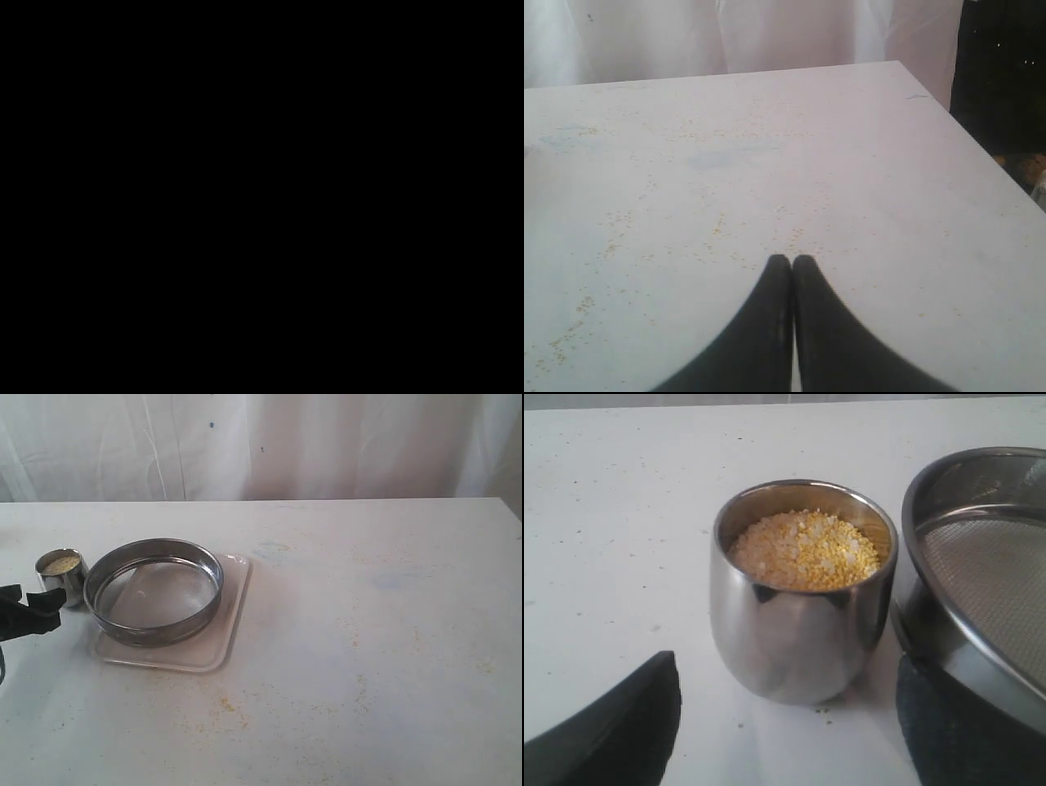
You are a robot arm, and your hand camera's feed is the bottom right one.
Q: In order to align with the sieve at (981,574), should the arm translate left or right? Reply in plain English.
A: That's right.
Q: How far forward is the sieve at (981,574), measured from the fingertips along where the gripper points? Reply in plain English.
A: Roughly 11.2 cm.
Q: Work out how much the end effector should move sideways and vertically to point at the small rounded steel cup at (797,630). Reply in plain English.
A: I'd say 0.3 cm to the right and 0.1 cm up.
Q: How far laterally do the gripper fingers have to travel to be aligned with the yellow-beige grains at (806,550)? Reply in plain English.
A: Roughly 0.8 cm to the right.
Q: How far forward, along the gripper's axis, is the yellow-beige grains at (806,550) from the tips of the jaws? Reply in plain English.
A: The yellow-beige grains at (806,550) is 6.6 cm ahead.
